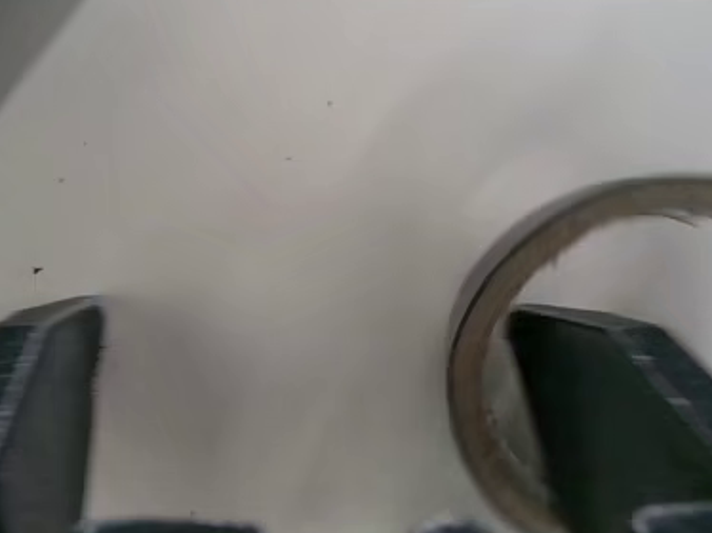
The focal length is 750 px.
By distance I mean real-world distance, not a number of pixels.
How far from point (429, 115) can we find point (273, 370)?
0.05 meters

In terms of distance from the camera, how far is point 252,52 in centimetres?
11.7

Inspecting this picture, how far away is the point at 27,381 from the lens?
0.07 metres

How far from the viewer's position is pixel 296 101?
0.382 feet

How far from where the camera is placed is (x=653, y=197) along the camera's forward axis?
101mm

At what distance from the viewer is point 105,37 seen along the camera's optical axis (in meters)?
0.11

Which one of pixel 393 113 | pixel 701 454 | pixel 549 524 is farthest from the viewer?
pixel 393 113

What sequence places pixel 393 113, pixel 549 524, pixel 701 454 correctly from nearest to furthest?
1. pixel 701 454
2. pixel 549 524
3. pixel 393 113

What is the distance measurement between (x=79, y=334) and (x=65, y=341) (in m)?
0.01

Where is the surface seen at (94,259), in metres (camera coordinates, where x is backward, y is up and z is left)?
(-0.104, 0.001, 0.037)

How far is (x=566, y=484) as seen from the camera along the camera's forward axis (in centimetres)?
9.4

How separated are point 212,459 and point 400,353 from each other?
31 mm

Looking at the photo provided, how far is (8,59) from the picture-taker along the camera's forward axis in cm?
10.7

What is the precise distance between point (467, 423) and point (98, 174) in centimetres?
6.2

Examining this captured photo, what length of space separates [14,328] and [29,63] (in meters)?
0.05

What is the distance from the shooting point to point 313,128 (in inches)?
4.57

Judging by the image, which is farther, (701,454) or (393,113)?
(393,113)

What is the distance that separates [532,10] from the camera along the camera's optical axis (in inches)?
5.08

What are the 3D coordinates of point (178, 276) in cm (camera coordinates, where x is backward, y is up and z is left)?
(-10.7, -0.1, 2.6)

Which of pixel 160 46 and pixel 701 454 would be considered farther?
pixel 160 46

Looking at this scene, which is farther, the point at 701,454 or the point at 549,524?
the point at 549,524

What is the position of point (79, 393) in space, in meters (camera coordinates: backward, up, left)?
(-0.088, -0.015, 0.034)

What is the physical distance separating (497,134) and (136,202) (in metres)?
0.06
